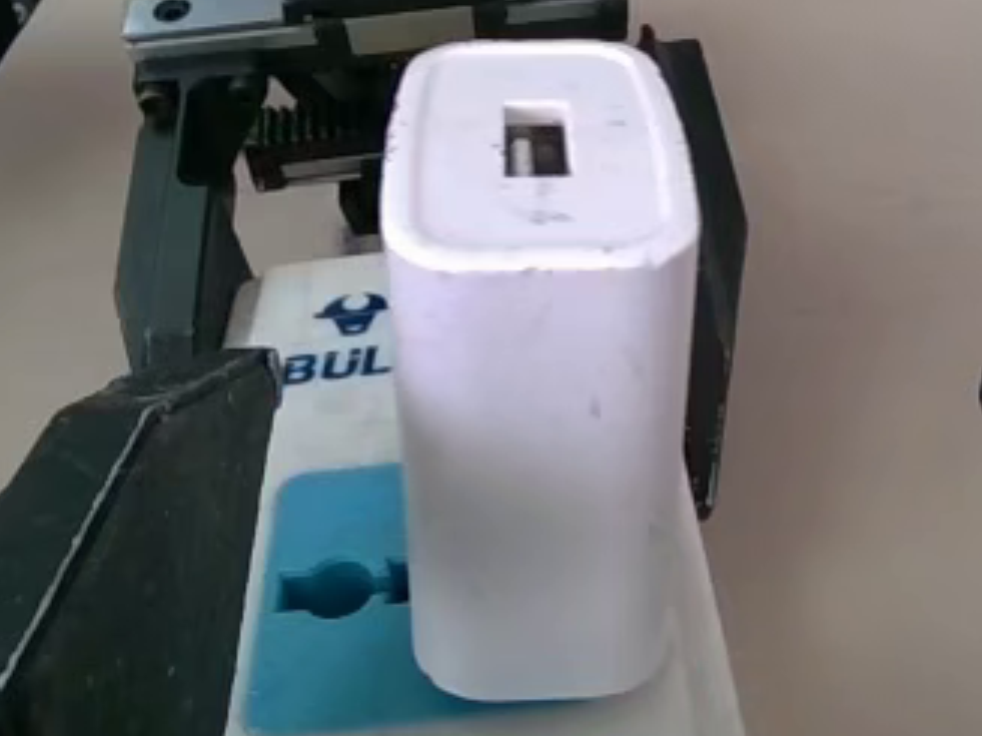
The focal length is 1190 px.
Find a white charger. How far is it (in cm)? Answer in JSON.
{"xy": [536, 208], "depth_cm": 9.3}
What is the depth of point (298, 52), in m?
0.176
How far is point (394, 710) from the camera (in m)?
0.106
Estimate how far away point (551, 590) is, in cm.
9.6
